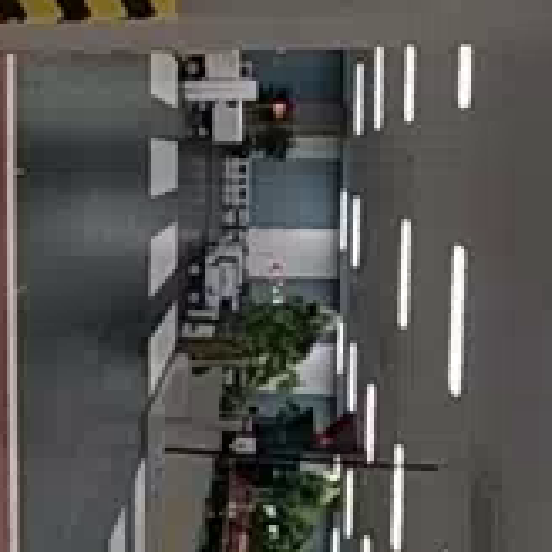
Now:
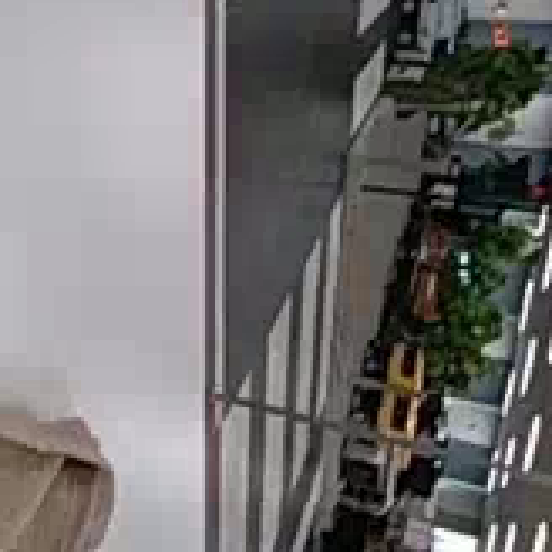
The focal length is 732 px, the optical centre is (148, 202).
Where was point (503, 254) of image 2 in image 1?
[306, 502]
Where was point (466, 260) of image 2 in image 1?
[273, 513]
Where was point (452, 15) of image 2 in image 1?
[234, 275]
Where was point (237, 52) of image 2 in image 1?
[29, 325]
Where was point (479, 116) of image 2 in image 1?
[266, 369]
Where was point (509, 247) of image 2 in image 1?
[311, 495]
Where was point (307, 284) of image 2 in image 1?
out of view
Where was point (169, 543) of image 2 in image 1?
out of view
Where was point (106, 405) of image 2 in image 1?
out of view
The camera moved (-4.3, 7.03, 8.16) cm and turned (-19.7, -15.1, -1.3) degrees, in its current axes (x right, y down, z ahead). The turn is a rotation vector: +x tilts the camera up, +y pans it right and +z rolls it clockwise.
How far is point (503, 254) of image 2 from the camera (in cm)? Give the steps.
Match in image 1: (306, 502)
Lens distortion: small
Corrected for the turn = (306, 502) rotated by (19.7, 15.1, 1.3) degrees = (500, 254)
Disparity in x = 500 - 503 = -3 px, too small to triangulate
Depth by eye ~ 1224.9 cm
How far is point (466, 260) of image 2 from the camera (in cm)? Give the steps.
Match in image 1: (273, 513)
Lens distortion: small
Corrected for the turn = (273, 513) rotated by (19.7, 15.1, 1.3) degrees = (463, 261)
Disparity in x = 463 - 466 = -3 px, too small to triangulate
Depth by eye ~ 1241.7 cm
